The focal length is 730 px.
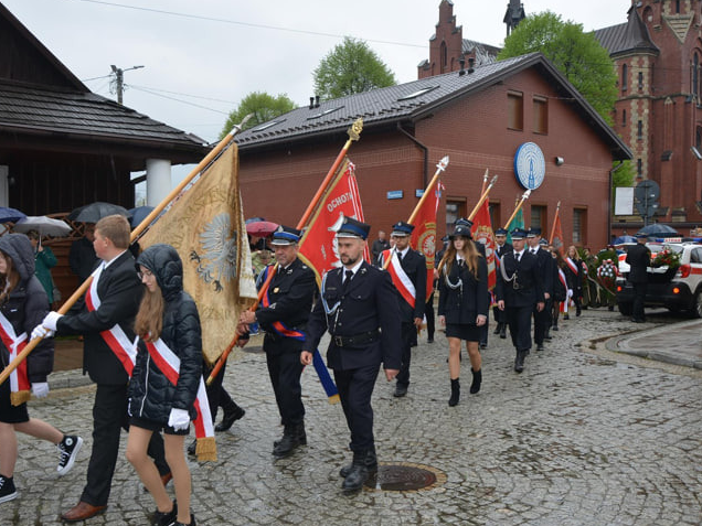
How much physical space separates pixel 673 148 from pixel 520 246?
62959 millimetres

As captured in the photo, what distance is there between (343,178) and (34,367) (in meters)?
3.76

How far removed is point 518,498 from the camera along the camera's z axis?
5126mm

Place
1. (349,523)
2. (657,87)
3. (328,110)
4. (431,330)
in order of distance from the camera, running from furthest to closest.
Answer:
(657,87) → (328,110) → (431,330) → (349,523)

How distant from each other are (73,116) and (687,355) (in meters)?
11.3

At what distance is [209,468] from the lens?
5.85m

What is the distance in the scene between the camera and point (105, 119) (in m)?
13.9

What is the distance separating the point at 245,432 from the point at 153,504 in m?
1.99

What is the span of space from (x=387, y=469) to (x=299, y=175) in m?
22.9

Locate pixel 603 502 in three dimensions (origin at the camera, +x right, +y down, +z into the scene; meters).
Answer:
(1.77, 1.68, 5.06)

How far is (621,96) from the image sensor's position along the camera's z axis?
70297mm

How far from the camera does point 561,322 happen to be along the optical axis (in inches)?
675

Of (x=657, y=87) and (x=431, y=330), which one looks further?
(x=657, y=87)

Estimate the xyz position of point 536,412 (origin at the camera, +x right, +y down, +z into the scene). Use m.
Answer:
(2.00, 1.61, 7.76)

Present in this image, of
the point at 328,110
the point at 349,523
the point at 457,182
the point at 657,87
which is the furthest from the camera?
the point at 657,87

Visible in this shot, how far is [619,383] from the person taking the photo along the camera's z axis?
9482mm

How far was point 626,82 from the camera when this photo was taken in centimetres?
7046

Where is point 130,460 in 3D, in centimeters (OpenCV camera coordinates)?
(-130, 117, 427)

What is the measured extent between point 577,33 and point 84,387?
44.7 m

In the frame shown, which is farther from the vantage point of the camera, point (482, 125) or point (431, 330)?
point (482, 125)

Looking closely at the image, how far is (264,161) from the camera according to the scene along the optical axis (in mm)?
29904

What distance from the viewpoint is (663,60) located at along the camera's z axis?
70578 mm

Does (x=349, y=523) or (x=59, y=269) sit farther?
(x=59, y=269)
